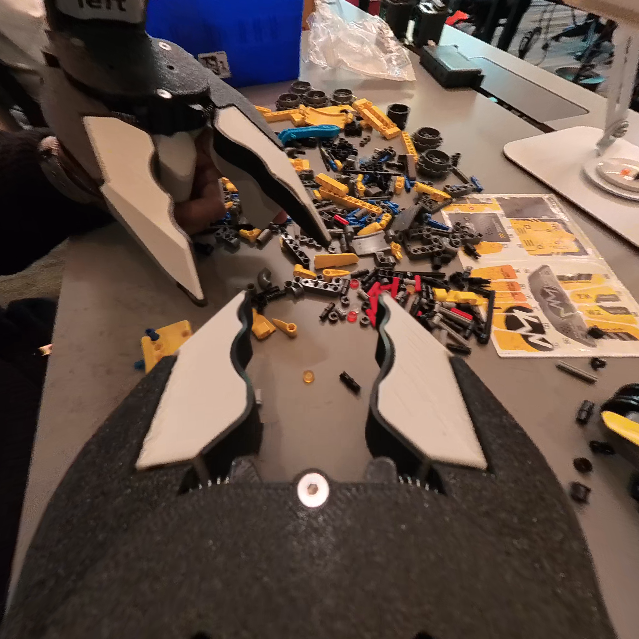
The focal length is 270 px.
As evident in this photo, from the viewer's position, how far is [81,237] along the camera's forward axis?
9.89 inches

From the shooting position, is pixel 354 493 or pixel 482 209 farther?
pixel 482 209

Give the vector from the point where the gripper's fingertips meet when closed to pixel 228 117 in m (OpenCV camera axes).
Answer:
(-0.054, -0.107, 0.008)

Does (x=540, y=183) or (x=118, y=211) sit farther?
(x=540, y=183)

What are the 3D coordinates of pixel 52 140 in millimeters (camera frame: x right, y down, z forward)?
(-194, -130, 195)

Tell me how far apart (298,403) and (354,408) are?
3.6cm

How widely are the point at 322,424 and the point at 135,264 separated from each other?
0.210 metres

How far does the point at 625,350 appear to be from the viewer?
0.194 meters

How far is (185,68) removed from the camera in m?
0.158

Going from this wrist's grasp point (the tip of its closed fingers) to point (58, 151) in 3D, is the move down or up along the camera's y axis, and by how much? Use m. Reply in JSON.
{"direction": "up", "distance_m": 0.102}

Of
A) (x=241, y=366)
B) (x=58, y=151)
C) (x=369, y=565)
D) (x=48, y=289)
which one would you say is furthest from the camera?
(x=48, y=289)

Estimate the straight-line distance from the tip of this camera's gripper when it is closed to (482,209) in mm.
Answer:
233

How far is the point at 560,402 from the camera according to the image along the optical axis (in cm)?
17.4

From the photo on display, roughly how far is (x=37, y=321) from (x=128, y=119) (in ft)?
0.953

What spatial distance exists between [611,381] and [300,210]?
23.7 cm

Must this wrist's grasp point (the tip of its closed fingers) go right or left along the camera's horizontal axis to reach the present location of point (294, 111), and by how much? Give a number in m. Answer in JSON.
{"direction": "left", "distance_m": 0.035}

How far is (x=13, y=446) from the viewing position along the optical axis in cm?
17.5

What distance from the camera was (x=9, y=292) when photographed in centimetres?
110.7

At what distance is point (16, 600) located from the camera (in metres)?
0.102

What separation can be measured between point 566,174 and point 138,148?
419 mm

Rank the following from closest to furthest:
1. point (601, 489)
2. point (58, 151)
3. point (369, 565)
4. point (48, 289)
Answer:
point (369, 565) → point (601, 489) → point (58, 151) → point (48, 289)

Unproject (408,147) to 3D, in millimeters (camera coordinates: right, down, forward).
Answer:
(108, -210, 327)

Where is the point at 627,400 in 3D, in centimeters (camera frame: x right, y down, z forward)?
(17.5, 4.6, 15.2)

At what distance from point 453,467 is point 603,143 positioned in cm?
48.4

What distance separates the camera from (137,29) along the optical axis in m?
0.153

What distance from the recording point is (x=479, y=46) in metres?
0.557

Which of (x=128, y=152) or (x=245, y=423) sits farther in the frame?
(x=128, y=152)
